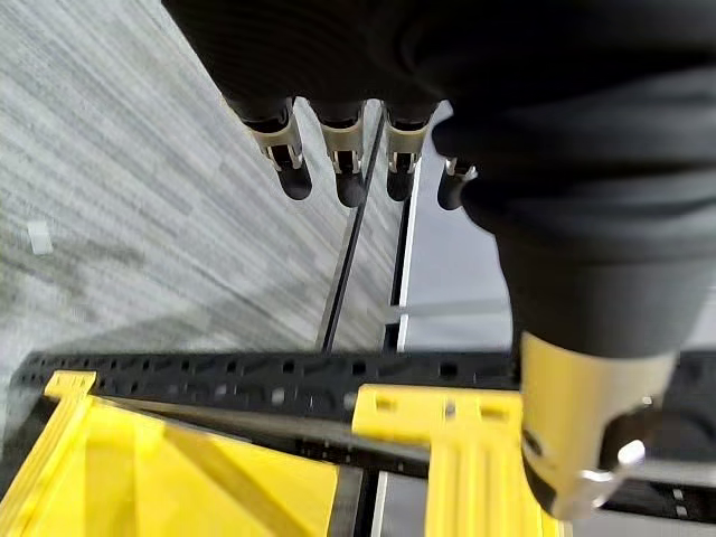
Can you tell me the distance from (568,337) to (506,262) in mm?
17

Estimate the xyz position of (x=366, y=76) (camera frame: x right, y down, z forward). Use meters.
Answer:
(0.000, -0.043, 0.071)

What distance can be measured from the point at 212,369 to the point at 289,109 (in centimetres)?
21.1

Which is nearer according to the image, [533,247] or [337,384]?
[533,247]

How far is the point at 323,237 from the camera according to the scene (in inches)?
39.23

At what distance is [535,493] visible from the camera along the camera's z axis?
9.7 centimetres

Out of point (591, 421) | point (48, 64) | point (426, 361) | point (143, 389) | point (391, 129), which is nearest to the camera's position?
point (591, 421)

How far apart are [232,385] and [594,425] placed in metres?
0.232

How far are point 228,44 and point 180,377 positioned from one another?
10.49 inches

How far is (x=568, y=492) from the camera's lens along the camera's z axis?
0.086 metres

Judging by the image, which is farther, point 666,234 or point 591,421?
point 591,421

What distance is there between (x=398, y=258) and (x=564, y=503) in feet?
4.325

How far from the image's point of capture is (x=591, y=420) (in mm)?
69

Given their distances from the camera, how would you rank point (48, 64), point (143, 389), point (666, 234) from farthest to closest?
point (48, 64) → point (143, 389) → point (666, 234)

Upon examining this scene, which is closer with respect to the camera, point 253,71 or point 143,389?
point 253,71

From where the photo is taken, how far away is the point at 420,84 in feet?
0.199

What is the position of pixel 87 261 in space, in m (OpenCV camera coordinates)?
(-0.431, -0.042, 0.543)

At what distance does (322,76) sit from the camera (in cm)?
7.3

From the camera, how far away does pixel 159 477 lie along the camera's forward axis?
1.121 ft

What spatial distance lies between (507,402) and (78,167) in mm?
689

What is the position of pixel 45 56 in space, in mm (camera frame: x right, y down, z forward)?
(-491, -355, 526)

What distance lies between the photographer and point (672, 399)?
0.463 feet

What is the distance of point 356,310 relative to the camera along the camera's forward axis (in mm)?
1092
